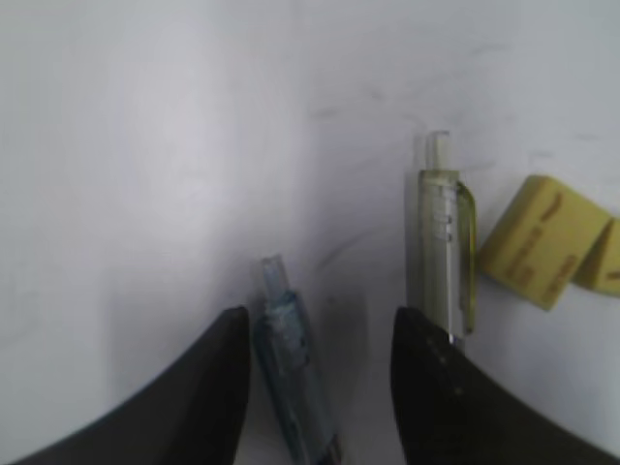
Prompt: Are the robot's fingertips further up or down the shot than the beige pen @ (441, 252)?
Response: In the shot, the robot's fingertips appear further down.

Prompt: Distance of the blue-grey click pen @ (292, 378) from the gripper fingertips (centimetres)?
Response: Estimated at 1.8 centimetres.

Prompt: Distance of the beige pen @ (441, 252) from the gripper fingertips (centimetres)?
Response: Estimated at 4.4 centimetres.

